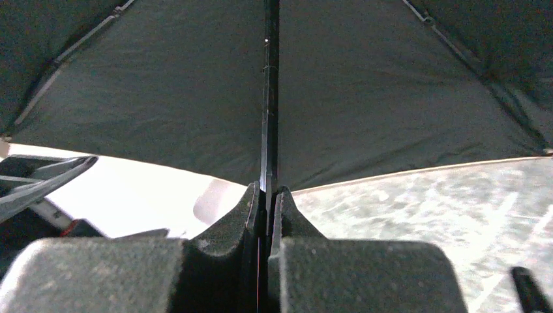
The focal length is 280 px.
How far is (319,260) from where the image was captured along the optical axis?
33 mm

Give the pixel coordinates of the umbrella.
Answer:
(266, 94)

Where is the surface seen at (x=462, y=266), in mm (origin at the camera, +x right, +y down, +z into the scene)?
(230, 141, 356)

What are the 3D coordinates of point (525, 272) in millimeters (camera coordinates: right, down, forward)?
(276, 133, 317)

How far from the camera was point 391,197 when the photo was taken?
46.2 cm

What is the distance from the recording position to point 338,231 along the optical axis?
482 millimetres

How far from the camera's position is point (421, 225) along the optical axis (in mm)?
412

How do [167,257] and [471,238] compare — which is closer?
[167,257]

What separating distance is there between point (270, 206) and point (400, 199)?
1.292 feet

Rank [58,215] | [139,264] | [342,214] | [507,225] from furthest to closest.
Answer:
[342,214], [507,225], [58,215], [139,264]

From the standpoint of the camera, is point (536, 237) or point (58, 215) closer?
point (58, 215)

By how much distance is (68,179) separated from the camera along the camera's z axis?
20.6 cm

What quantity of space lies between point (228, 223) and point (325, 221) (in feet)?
1.433

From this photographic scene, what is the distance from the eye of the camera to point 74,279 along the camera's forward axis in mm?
32

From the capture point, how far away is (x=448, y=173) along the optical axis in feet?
1.422

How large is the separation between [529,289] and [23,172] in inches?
19.56

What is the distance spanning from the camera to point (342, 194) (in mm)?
518

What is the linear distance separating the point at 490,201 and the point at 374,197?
16.0cm
